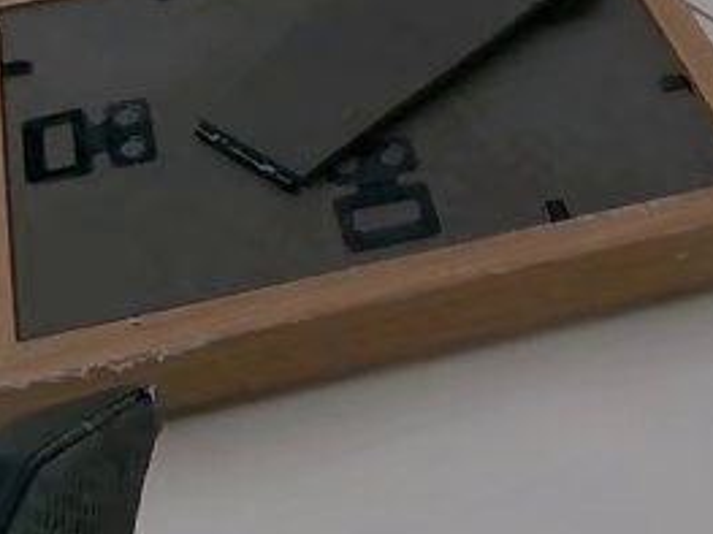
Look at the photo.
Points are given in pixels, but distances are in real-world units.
line length the spot at pixel (96, 318) to the spot at pixel (489, 429)	7.5 centimetres
the spot at pixel (96, 318) or the spot at pixel (456, 71) nearer camera	the spot at pixel (96, 318)
camera range gap the spot at pixel (464, 39) over the spot at pixel (269, 448)	3.3 centimetres
the spot at pixel (489, 429) camera depth	20.1 centimetres
the spot at pixel (519, 77) camera depth	23.0 centimetres
the spot at pixel (689, 359) range from camera	20.8 centimetres
